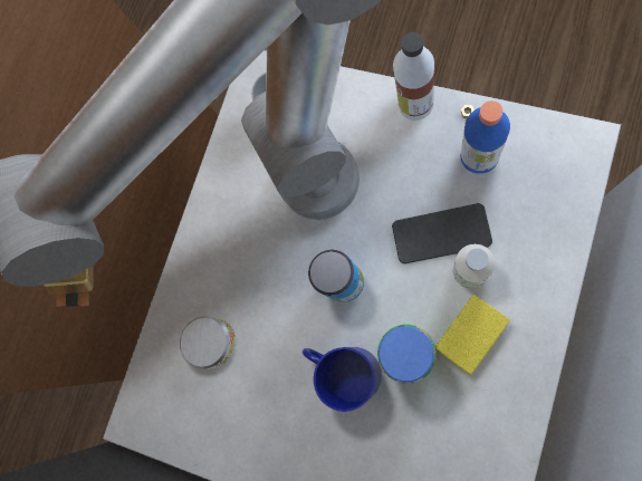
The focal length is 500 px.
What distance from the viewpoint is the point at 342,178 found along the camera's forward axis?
2.698 feet

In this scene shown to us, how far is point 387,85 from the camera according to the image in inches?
34.51

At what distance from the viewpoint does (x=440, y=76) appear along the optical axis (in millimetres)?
1500

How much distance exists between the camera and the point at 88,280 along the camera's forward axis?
2.342 feet

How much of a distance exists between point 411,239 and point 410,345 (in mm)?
212

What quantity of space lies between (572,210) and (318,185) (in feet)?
1.326

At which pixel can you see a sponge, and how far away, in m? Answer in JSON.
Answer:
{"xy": [472, 334], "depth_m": 0.734}

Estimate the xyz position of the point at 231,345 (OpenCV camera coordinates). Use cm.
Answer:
(-14.3, 17.1, 81.9)

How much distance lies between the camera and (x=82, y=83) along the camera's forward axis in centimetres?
96.2

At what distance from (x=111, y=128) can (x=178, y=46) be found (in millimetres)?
108

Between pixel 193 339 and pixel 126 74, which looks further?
pixel 193 339

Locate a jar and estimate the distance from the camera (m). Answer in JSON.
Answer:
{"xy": [406, 354], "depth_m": 0.645}

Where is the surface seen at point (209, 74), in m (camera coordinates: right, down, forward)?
(-0.097, -0.146, 0.452)

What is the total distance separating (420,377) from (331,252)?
21.1cm

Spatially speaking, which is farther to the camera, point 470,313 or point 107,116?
point 470,313

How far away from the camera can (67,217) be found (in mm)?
554

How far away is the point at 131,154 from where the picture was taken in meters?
0.506

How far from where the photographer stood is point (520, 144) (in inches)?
31.69

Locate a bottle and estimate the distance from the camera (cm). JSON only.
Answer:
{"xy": [414, 77], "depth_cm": 72.5}
